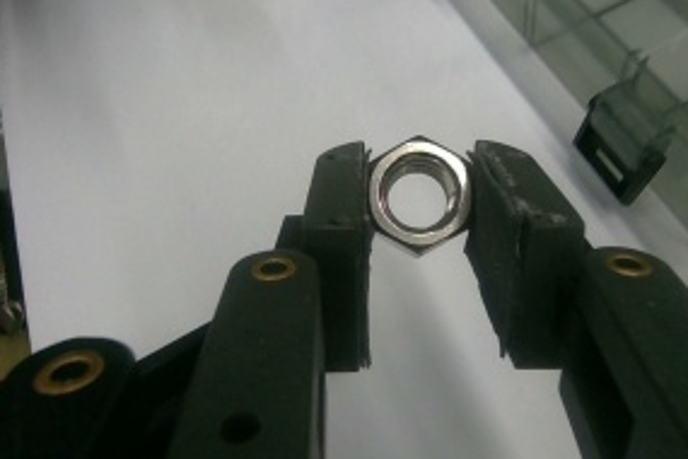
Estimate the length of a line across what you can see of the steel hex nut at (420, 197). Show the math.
Real span ≈ 2.1 cm
Edges: (420, 138), (420, 254)
Span in pixels = 254 − 138 = 116 px
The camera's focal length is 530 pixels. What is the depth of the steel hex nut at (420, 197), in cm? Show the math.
Depth = focal length × real span / span in pixels = 530 × 2.1 / 116 = 9.6 cm
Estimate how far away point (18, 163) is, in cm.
21.6
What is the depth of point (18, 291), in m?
0.228
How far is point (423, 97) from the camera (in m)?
0.195
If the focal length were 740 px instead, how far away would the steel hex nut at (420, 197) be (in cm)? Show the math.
Depth = focal length × real span / span in pixels = 740 × 2.1 / 116 = 13.4 cm
